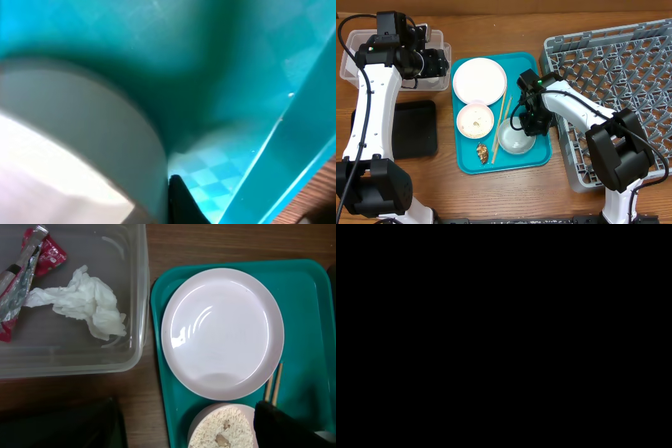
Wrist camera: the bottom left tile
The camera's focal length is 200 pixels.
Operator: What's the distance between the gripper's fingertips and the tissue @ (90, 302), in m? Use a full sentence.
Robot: The gap between the jaw tips and the tissue @ (90, 302) is about 0.184m.
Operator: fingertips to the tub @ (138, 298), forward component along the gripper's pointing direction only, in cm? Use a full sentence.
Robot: The forward offset of the tub @ (138, 298) from the gripper's fingertips along the approach axis is 10.7cm.
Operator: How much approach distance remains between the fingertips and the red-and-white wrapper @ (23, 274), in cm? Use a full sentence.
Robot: Counting only the direction the gripper points, the red-and-white wrapper @ (23, 274) is ahead of the jaw tips by 14.8cm.
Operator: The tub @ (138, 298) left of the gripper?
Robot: yes
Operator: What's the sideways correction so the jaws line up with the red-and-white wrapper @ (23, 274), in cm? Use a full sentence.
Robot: Laterally, the red-and-white wrapper @ (23, 274) lies away from the gripper tips by 17.1cm left.
